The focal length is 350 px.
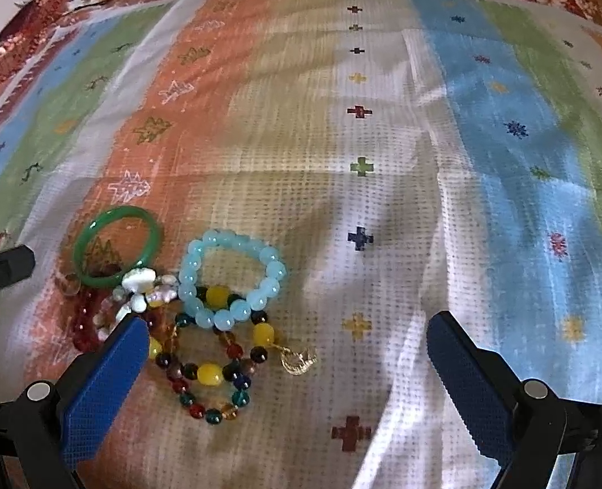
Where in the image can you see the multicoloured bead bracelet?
(213, 369)

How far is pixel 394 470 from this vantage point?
14.3cm

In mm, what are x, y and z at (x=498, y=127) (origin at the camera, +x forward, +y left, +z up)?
(246, -166, 95)

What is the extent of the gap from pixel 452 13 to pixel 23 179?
567 millimetres

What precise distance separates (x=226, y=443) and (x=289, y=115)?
0.242 meters

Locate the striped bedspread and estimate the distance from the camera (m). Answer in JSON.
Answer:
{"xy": [493, 171], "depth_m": 0.221}

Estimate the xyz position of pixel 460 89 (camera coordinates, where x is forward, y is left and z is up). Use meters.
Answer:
(0.275, -0.149, 0.141)

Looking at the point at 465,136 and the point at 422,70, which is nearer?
the point at 465,136

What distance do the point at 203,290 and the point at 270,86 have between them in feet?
0.657

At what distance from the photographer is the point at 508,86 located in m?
0.275

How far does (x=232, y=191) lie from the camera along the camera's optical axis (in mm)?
242

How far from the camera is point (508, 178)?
0.711ft

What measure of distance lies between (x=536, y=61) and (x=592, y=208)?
0.221 metres

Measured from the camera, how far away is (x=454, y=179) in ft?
0.724

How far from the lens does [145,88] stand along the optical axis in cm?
33.1

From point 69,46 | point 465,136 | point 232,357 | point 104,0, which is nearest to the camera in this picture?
point 232,357

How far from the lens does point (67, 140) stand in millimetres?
304

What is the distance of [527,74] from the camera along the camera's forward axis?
28.7 centimetres

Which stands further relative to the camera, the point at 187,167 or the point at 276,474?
the point at 187,167
